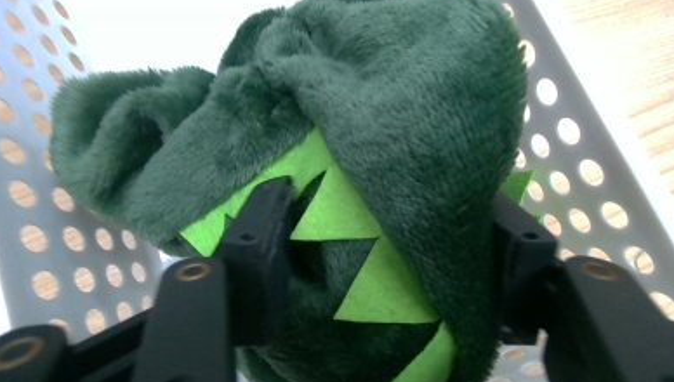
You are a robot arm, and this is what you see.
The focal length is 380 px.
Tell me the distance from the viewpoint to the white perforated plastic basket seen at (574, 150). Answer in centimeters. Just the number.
11.6
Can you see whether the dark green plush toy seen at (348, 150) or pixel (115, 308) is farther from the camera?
pixel (115, 308)
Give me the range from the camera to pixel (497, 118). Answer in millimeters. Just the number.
72
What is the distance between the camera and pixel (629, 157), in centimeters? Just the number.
10.1
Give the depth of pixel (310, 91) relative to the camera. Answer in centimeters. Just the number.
7.8
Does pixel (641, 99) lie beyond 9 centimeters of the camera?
Yep
